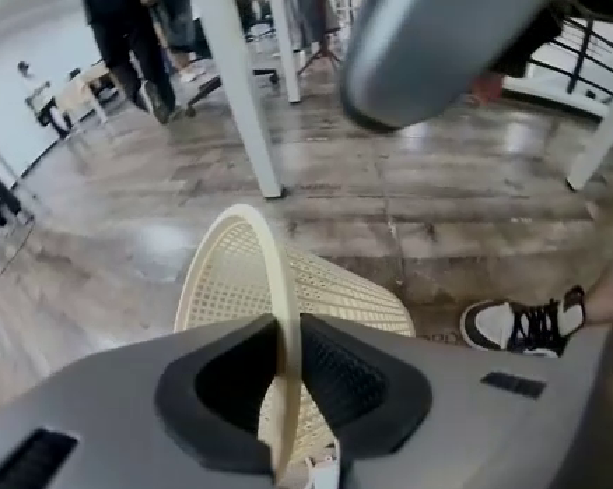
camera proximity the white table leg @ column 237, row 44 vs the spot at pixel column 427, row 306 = white table leg @ column 237, row 44
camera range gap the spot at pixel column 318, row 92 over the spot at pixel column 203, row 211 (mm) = 384
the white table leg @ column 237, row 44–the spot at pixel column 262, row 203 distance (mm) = 411
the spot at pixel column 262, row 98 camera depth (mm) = 1050
